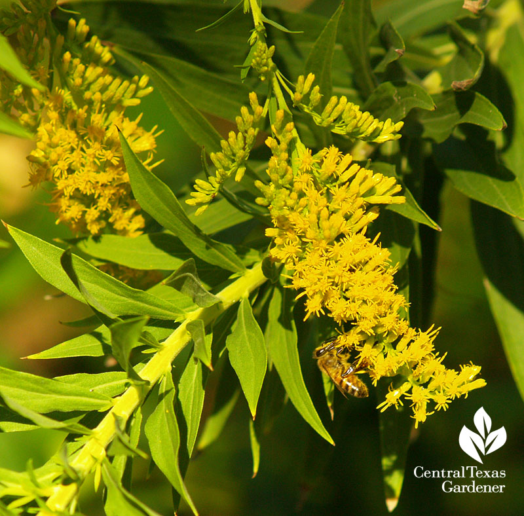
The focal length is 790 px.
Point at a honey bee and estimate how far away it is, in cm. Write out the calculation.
Location: (340, 368)
Edges: (321, 344), (362, 397)
Size in pixels = √((362 - 321)² + (397 - 344)²) = 67 px
Actual size ≈ 1.3 cm
Distance from the camera = focal length × actual size / size in pixels = 790 × 1.3 / 67 = 15.3 cm
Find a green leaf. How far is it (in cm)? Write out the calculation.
Location: (91, 281)
Edges: (6, 226), (180, 316)
Size in pixels = √((180 - 6)² + (316 - 226)²) = 196 px
Actual size ≈ 3.6 cm
Distance from the camera = focal length × actual size / size in pixels = 790 × 3.6 / 196 = 14.5 cm
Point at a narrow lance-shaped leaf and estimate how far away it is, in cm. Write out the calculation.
Location: (290, 359)
Edges: (273, 289), (328, 441)
Size in pixels = √((328 - 273)² + (441 - 289)²) = 162 px
Actual size ≈ 3.3 cm
Distance from the camera = focal length × actual size / size in pixels = 790 × 3.3 / 162 = 16.1 cm
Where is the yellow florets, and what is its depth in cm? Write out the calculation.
Location: (352, 269)
Edges: (274, 125), (433, 410)
Size in pixels = √((433 - 274)² + (410 - 125)²) = 326 px
Actual size ≈ 5.9 cm
Distance from the camera = focal length × actual size / size in pixels = 790 × 5.9 / 326 = 14.3 cm
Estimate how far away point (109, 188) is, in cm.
15.5
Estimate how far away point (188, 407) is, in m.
0.15
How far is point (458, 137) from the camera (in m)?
0.19
